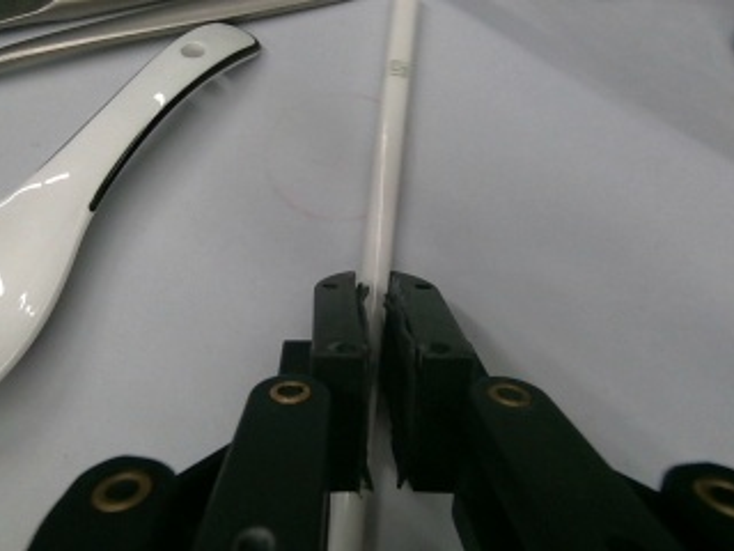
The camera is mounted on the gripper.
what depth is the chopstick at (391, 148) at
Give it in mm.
Approx. 130 mm
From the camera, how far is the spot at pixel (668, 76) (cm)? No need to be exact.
Approx. 14 cm
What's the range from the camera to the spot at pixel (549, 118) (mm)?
Approx. 135 mm
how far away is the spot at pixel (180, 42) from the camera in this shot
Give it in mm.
Approx. 127 mm
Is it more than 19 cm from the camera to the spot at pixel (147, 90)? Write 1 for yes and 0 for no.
0
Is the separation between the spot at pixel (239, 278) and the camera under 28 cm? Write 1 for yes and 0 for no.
1
